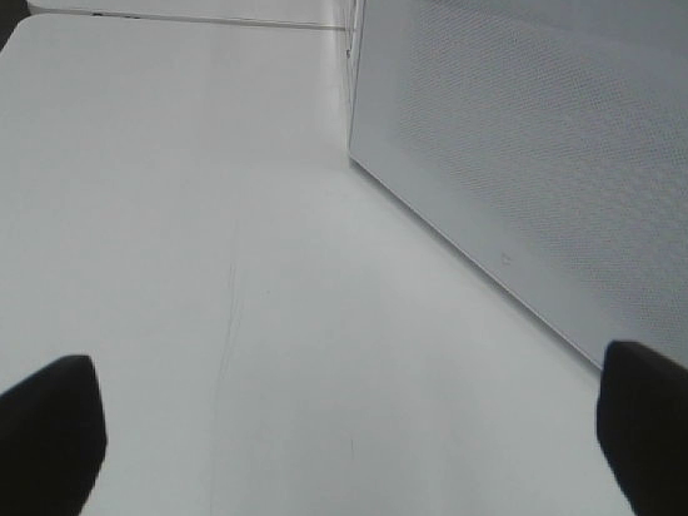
Could you figure out which of the spot at x=269, y=120 and the spot at x=205, y=482 is farther away? the spot at x=269, y=120
What is the distance between the camera and the spot at x=440, y=500? 35.4 cm
From where the camera sits, does the spot at x=450, y=88 lie nearer than the spot at x=654, y=170? Write 1 for yes and 0 for no. 0
